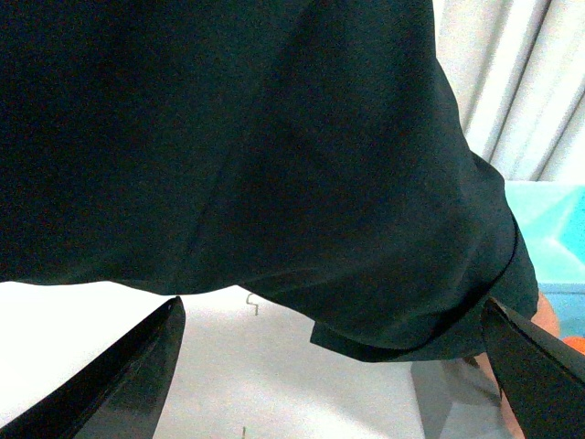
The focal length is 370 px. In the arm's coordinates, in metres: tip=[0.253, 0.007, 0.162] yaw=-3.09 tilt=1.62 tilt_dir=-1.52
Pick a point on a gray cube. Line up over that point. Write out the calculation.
Gray cube: at (448, 402)
Spot straight below the gripper: (324, 301)
Gap right in the image ≈ 0.120 m
Gap up in the image ≈ 0.105 m, after correcting for the viewing angle (in raw pixels, the point is below the landing spot)
Image right, in the arm's axes = (cos(yaw), sin(yaw)) = (cos(-3.09), sin(-3.09)) = (-0.999, -0.052)
Image up, in the arm's axes = (-sin(yaw), cos(yaw)) = (0.052, -0.999)
Move = gap right × image right + gap up × image up = 0.120 × (-0.999, -0.052) + 0.105 × (0.052, -0.999) = (-0.114, -0.111) m
New position = tip + move = (0.253, 0.007) + (-0.114, -0.111) = (0.139, -0.104) m
Distance to move = √((-0.114)² + (-0.111)²) = 0.159 m
Lined up to begin with (within 0.02 m)? 0.159 ≥ 0.02, so no
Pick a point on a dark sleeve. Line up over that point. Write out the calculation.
Dark sleeve: at (256, 138)
Spot straight below the gripper: (324, 301)
Gap right in the image ≈ -0.019 m
Gap up in the image ≈ 0.003 m
Image right, in the arm's axes = (cos(yaw), sin(yaw)) = (cos(-3.09), sin(-3.09)) = (-0.999, -0.052)
Image up, in the arm's axes = (-sin(yaw), cos(yaw)) = (0.052, -0.999)
Move = gap right × image right + gap up × image up = -0.019 × (-0.999, -0.052) + 0.003 × (0.052, -0.999) = (0.019, -0.002) m
New position = tip + move = (0.253, 0.007) + (0.019, -0.002) = (0.272, 0.005) m
Distance to move = √(0.019² + (-0.002)²) = 0.019 m
Lined up to begin with (within 0.02 m)? 0.019 < 0.02, so yes
